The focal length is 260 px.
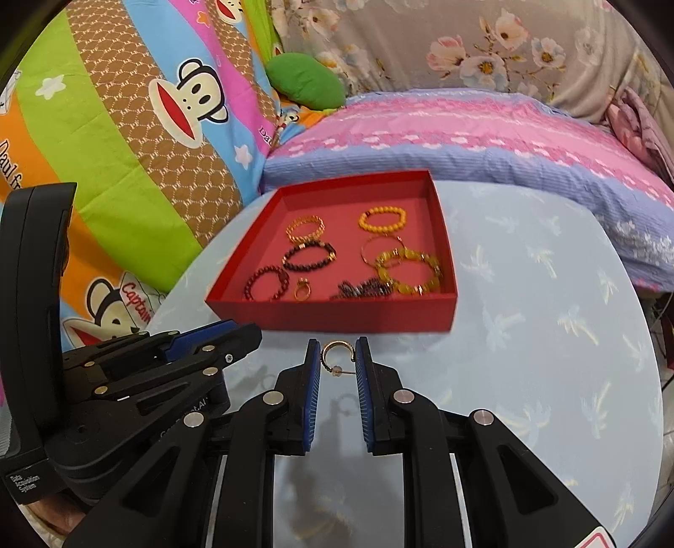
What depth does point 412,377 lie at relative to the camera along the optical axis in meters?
0.197

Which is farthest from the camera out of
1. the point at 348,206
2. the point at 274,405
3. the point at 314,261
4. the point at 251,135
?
the point at 251,135

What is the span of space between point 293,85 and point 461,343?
958 mm

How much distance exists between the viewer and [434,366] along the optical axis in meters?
0.198

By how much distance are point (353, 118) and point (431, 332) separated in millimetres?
743

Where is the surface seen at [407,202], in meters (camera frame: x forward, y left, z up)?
(0.368, -0.103, 0.120)

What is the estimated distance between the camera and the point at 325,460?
0.166 m

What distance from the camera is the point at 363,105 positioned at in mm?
845

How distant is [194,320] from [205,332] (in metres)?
0.184

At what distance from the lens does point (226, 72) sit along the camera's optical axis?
0.444 meters

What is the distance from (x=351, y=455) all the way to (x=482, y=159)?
0.484m

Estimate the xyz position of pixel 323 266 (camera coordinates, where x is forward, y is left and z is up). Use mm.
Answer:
(313, 17, 20)

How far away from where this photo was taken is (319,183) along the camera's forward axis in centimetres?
38.3

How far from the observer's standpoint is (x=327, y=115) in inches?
31.58

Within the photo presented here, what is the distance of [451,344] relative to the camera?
0.678 feet

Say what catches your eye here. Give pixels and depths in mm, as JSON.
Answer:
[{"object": "red tray", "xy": [358, 324], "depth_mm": 225}, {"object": "round table", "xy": [526, 337], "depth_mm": 187}]

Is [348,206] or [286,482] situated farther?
[348,206]

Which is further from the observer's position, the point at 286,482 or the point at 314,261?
the point at 314,261
